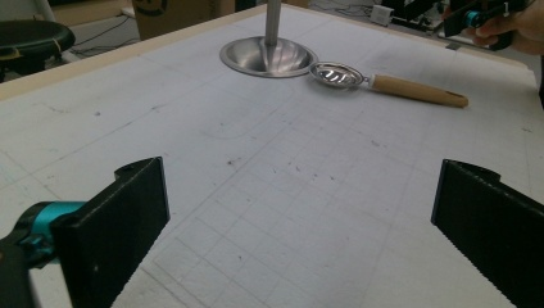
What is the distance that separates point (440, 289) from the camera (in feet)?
0.57

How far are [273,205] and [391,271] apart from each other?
9.1 cm

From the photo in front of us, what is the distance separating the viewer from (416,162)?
0.26m

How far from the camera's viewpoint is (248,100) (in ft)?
1.06

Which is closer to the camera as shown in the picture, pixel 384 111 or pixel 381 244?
pixel 381 244

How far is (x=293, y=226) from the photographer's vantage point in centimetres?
19.9

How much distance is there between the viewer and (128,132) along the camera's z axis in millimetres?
261

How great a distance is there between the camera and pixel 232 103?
316 millimetres

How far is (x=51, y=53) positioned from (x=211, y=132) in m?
0.95

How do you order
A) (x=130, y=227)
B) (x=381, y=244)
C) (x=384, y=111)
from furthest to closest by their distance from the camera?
(x=384, y=111) > (x=381, y=244) > (x=130, y=227)

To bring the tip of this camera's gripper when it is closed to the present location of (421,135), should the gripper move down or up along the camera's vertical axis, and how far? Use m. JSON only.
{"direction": "up", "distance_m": 0.028}

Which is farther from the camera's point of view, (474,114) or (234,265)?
(474,114)

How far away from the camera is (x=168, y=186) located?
216 mm

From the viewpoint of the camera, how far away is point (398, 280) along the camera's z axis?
0.574ft

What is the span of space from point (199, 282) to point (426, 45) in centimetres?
57.6

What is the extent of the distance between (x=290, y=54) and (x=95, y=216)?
0.40 metres

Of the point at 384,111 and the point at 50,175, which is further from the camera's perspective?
the point at 384,111

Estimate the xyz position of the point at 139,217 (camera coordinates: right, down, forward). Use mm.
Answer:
(-37, 18, 77)

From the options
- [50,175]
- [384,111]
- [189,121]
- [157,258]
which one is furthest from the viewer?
[384,111]

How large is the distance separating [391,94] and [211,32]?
0.31m

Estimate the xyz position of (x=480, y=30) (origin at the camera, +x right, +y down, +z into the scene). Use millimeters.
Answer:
(254, -151, 337)

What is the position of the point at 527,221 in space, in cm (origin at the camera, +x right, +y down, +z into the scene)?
(5.6, 1.5, 6.0)

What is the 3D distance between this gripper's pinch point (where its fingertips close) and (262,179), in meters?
0.12

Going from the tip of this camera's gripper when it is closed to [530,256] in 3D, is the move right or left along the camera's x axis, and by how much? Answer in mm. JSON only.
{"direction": "right", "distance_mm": 46}

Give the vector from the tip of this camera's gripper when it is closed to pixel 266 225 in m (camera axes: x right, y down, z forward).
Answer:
(-0.014, 0.043, 0.084)

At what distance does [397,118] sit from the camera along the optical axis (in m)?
0.32

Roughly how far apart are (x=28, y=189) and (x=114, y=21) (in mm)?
2571
